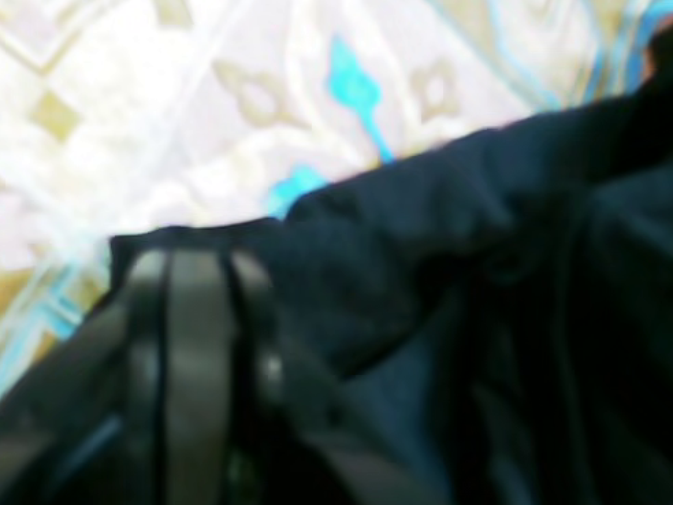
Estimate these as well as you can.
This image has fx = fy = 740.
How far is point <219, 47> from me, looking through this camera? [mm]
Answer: About 140 millimeters from the camera.
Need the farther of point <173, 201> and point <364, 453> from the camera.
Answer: Point <173, 201> is further.
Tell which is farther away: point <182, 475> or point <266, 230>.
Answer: Point <266, 230> lies farther out.
